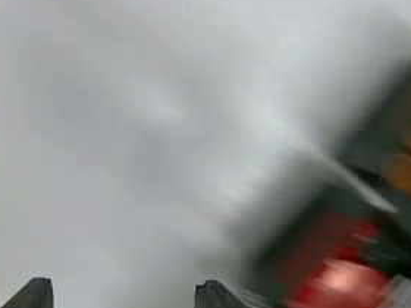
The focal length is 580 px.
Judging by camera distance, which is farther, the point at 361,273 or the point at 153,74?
the point at 153,74

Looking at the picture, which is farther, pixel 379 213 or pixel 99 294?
pixel 99 294

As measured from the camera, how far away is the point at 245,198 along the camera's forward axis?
0.378 m

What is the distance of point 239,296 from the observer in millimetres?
370

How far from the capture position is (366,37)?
0.372 m

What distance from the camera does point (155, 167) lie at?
0.376 meters

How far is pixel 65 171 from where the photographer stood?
376mm

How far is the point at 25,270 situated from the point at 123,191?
0.290 ft

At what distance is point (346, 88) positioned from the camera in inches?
14.71

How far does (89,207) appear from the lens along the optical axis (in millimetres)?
378

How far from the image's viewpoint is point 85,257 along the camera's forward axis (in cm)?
38.0

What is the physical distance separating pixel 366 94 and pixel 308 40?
0.049 metres

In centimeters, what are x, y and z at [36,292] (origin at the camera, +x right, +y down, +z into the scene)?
(-3.9, 3.2, 12.8)

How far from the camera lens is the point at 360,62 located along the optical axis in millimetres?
373

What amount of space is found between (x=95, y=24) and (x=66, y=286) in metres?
0.175

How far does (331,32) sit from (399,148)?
0.321 feet

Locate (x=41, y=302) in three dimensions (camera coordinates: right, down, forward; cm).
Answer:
(-3.6, 3.3, 12.2)

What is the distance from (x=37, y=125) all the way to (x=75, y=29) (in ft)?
0.217

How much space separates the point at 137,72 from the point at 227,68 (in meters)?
0.057

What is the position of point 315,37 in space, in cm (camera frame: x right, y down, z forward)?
(6.5, -7.0, 37.2)
